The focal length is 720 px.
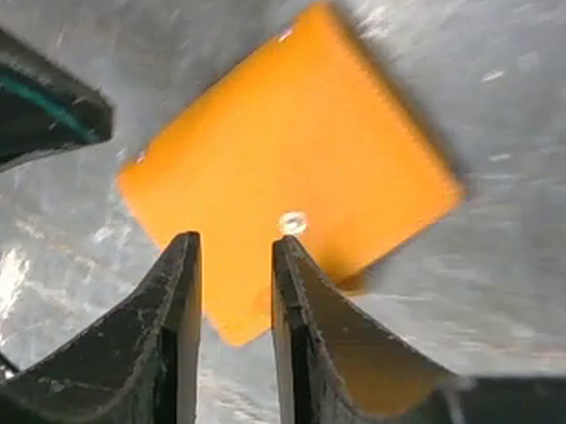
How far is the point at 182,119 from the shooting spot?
255mm

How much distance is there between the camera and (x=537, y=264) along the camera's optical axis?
0.23m

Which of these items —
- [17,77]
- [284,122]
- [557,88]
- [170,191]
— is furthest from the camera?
[170,191]

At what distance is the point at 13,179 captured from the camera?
308 millimetres

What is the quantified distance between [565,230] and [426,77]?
0.06 meters

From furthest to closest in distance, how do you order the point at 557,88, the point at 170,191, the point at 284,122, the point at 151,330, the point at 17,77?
1. the point at 170,191
2. the point at 284,122
3. the point at 557,88
4. the point at 17,77
5. the point at 151,330

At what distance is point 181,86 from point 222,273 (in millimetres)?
73

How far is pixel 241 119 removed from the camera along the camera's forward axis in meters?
0.24

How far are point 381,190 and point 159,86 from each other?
0.322 ft

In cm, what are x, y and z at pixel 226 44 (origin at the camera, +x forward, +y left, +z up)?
(25.7, 2.1, 6.1)

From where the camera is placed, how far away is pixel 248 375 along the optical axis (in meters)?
0.28

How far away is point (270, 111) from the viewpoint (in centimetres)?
24.0

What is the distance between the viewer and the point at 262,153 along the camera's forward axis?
245 mm

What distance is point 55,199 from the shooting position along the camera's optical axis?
30.1 centimetres

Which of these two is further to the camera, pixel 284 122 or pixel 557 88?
pixel 284 122

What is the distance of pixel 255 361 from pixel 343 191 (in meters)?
0.08

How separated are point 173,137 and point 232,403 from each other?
108 mm

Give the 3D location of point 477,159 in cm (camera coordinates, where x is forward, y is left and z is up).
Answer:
(23.2, -6.2, 1.7)

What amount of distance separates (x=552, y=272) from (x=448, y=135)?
54 millimetres

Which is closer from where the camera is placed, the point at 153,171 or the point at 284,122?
the point at 284,122

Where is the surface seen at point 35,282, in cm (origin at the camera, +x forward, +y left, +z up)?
(31.4, 11.0, -3.1)

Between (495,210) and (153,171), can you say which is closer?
(495,210)

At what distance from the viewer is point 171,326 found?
9.8 centimetres
